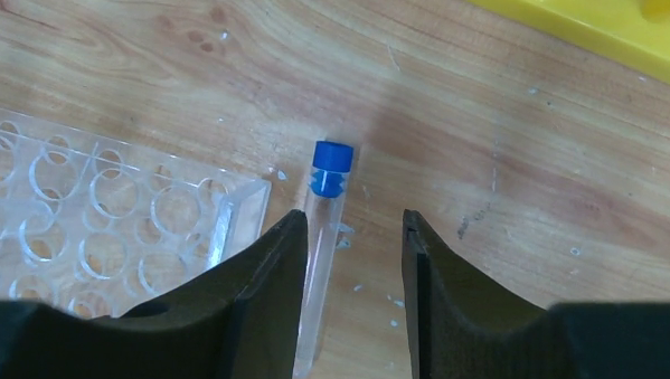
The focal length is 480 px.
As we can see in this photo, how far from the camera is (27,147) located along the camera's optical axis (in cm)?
18.0

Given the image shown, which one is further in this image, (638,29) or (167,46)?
(167,46)

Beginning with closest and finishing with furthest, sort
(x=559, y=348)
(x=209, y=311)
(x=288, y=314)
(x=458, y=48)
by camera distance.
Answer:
(x=559, y=348) → (x=209, y=311) → (x=288, y=314) → (x=458, y=48)

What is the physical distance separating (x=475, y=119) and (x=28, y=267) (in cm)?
17.1

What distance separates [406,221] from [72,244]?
0.413 ft

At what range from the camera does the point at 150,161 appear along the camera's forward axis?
0.174m

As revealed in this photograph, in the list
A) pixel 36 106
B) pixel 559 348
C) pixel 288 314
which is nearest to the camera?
pixel 559 348

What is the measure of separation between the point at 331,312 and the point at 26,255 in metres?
0.115

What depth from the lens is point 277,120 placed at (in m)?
0.166

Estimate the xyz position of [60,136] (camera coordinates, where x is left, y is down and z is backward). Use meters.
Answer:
(0.097, -0.019, -0.177)

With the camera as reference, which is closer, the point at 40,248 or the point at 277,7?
the point at 277,7

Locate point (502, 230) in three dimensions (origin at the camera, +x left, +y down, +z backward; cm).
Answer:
(-5.7, 1.4, -16.1)

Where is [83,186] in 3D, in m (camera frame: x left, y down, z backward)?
(0.090, -0.002, -0.179)

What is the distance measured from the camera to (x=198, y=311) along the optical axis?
3.00 inches

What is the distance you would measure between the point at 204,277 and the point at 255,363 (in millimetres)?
20

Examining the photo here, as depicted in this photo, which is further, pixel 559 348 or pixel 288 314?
pixel 288 314

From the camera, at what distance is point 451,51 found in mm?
154

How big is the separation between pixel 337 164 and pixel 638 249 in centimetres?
10.5

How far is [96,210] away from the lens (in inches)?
7.09

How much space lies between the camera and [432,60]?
0.155 metres

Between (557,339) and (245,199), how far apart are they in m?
0.145

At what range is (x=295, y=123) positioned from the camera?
0.541 ft

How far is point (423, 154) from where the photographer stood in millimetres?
161
